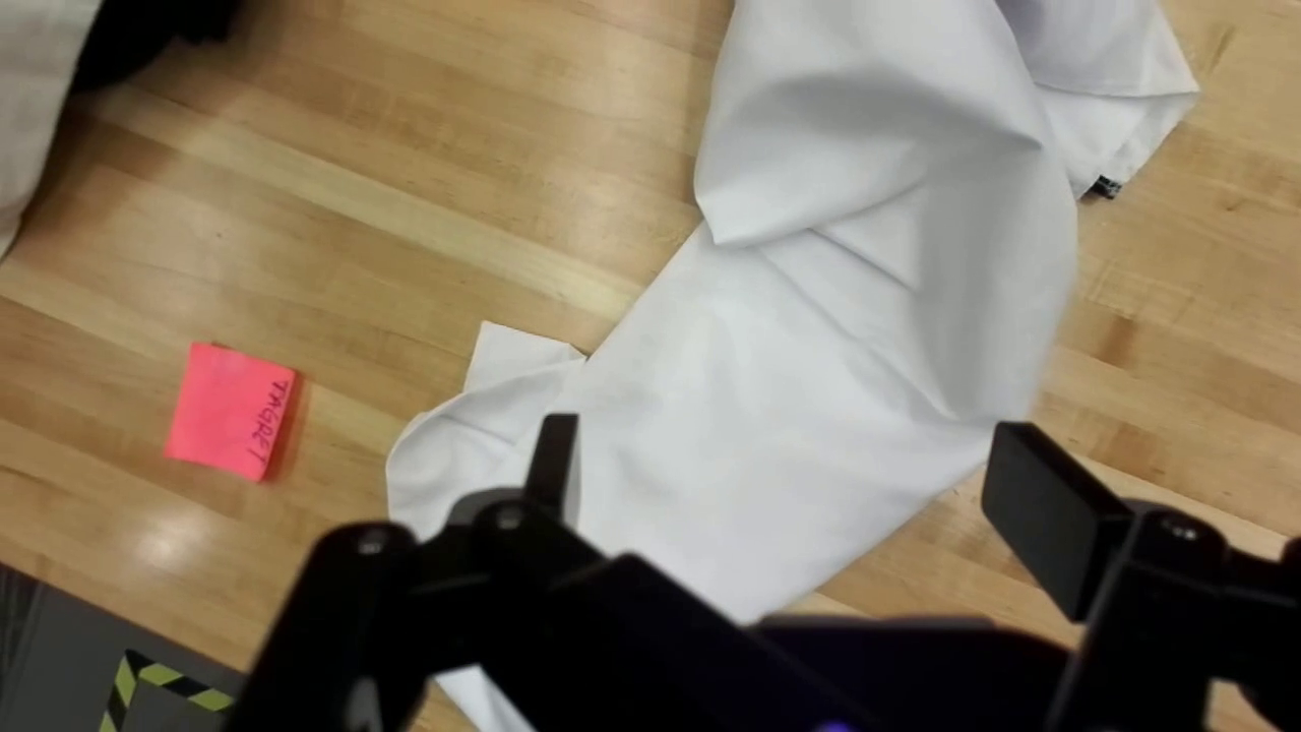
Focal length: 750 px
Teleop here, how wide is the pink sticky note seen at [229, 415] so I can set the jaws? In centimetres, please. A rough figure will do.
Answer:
7 cm
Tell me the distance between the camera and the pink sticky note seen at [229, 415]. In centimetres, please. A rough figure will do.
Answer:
48 cm
